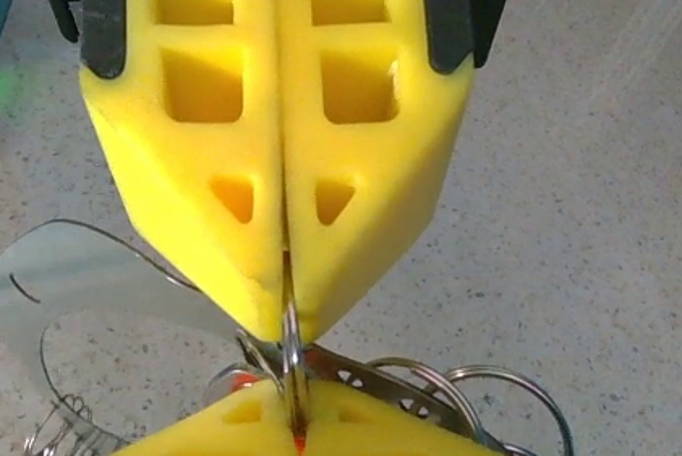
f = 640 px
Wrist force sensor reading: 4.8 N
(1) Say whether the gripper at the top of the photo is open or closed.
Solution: Closed
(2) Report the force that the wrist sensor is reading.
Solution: 4.8 N
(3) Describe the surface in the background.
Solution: It is a pale grey surface with small speckles.
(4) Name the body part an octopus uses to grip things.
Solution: An octopus grips things with the suckers on its arms.
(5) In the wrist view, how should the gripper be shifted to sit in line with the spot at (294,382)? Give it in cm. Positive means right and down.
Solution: (-0.1, -1.6)
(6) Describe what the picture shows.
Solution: Yellow gripper fingers pinch a metal ring above a speckled surface, with more yellow fingers below and several metal rings and a clear curved item nearby.
